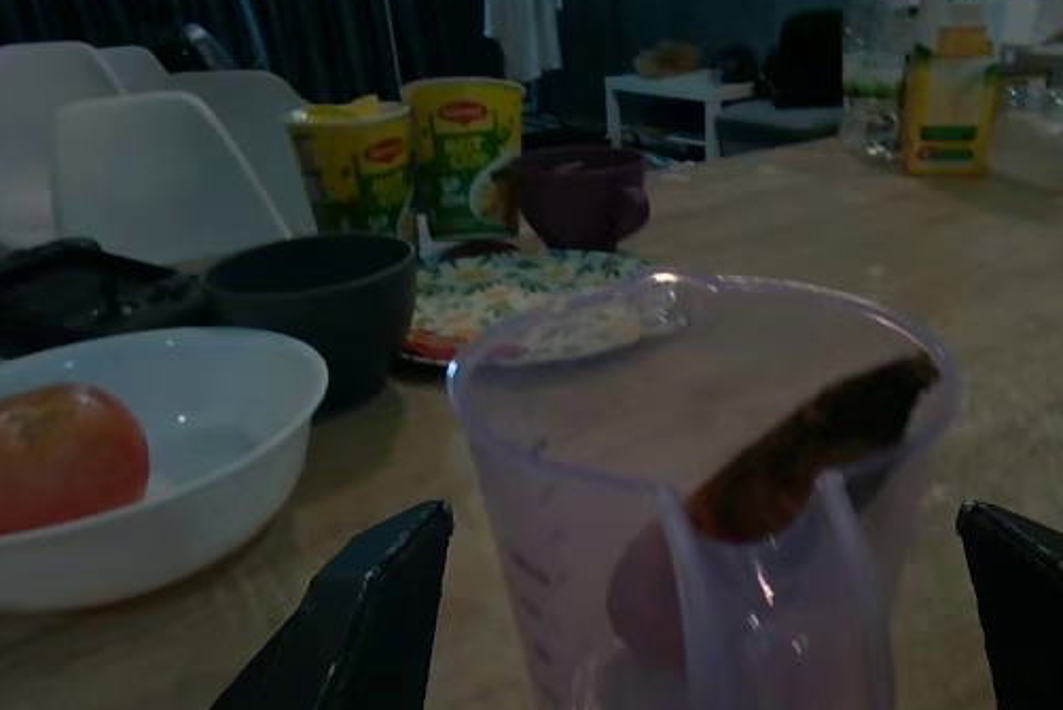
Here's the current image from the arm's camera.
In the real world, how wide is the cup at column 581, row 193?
82mm
